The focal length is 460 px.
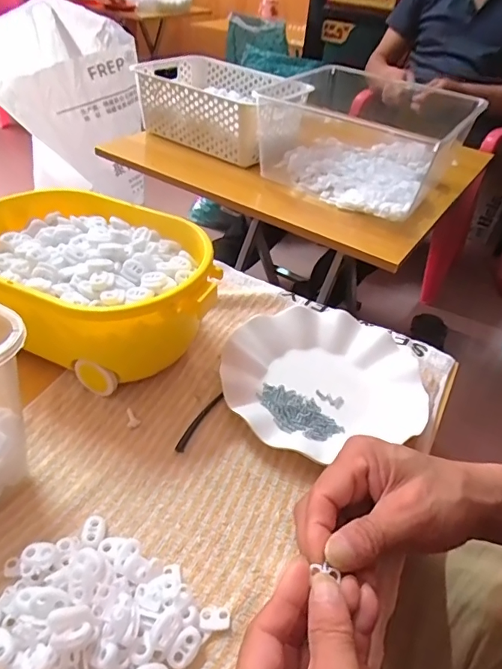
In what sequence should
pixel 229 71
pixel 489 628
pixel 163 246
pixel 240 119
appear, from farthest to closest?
pixel 229 71 → pixel 240 119 → pixel 163 246 → pixel 489 628

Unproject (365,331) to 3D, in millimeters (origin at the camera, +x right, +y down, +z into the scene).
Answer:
(120, -3, 487)

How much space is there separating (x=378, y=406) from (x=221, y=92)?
2.598ft

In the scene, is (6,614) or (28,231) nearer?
(6,614)

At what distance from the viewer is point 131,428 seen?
38.6 cm

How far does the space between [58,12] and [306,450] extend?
4.309 ft

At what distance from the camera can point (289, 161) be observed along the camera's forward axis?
31.70 inches

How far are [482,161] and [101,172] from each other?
0.972 m

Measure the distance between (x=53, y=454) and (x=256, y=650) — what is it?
0.720 ft

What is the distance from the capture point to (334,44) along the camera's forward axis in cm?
151.8

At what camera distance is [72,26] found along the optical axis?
1.194 m

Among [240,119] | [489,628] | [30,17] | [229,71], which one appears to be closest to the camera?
[489,628]

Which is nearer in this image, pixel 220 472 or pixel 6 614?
pixel 6 614

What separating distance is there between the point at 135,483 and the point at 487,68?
1.415 metres

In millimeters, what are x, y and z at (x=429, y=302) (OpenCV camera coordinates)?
(555, -98, 1436)

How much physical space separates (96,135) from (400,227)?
89.9 cm

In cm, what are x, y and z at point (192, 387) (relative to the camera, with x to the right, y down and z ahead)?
(-5.4, 4.9, 42.6)

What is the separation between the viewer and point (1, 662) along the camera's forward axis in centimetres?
25.5

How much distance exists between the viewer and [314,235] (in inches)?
27.25

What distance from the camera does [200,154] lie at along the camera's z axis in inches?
33.94

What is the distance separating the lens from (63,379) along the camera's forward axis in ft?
1.374

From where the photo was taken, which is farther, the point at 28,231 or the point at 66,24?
the point at 66,24

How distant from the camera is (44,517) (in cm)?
32.8
